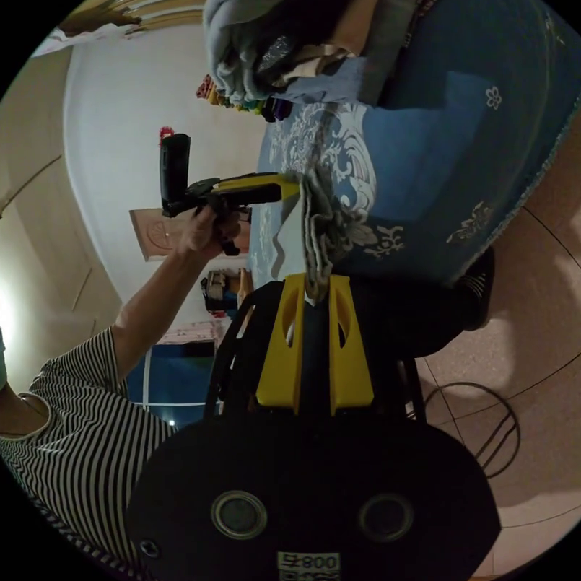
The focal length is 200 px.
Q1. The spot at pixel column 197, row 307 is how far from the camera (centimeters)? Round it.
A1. Estimated at 436 cm.

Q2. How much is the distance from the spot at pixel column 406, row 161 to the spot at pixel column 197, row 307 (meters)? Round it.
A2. roughly 4.77 m

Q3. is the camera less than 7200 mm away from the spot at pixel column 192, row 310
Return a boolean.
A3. True

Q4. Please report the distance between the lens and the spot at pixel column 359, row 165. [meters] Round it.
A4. Roughly 0.22 m.

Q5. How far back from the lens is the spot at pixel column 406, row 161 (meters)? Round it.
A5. Estimated at 0.17 m.

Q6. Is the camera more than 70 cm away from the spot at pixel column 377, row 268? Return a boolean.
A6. False

